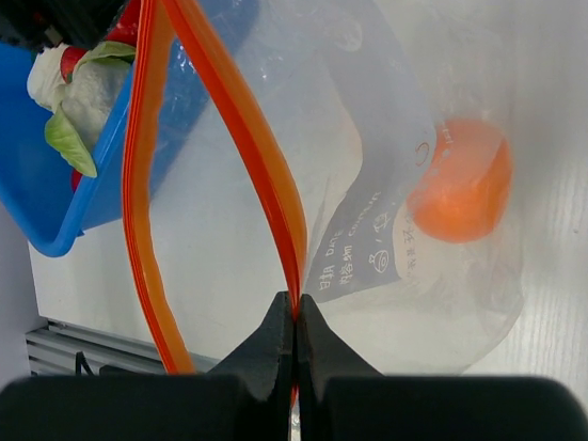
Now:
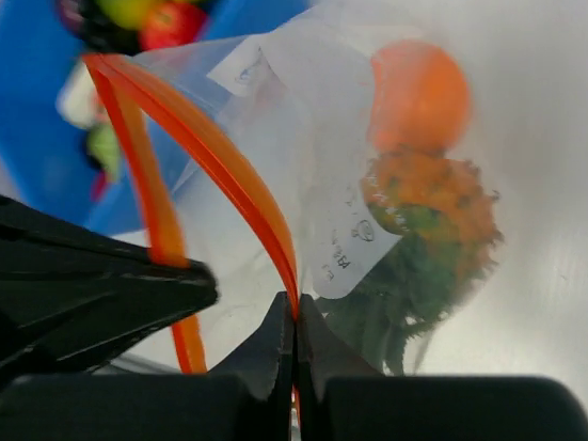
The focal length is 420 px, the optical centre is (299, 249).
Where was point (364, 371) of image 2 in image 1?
on the gripper
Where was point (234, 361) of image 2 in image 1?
on the gripper
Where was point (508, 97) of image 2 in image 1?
[508, 37]
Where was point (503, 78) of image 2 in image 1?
[501, 15]
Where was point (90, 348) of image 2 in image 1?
moved
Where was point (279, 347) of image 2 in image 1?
on the gripper
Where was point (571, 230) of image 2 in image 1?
[583, 181]
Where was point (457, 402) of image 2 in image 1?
on the gripper
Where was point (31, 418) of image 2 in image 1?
on the gripper
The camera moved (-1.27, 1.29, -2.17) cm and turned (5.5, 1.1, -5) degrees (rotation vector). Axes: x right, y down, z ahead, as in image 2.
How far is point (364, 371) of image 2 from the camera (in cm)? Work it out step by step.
Match in image 1: it moves with the camera, so can't triangulate
Estimated depth ≈ 8.1 cm
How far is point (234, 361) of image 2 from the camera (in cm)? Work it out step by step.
Match in image 1: it moves with the camera, so can't triangulate
Estimated depth ≈ 8.8 cm
